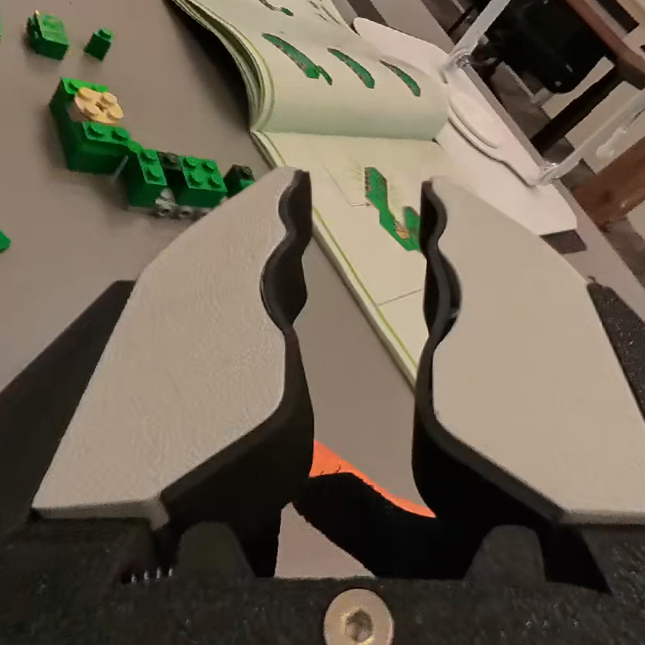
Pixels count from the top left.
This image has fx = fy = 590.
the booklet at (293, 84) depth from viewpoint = 27.3 centimeters.
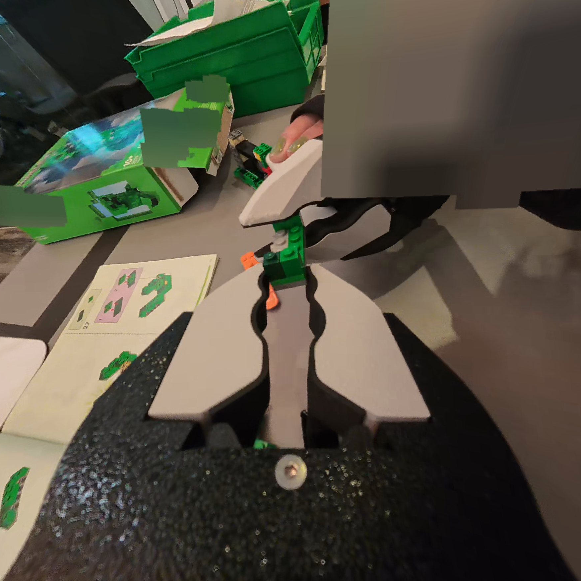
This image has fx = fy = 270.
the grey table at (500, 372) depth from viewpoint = 17.5 centimeters.
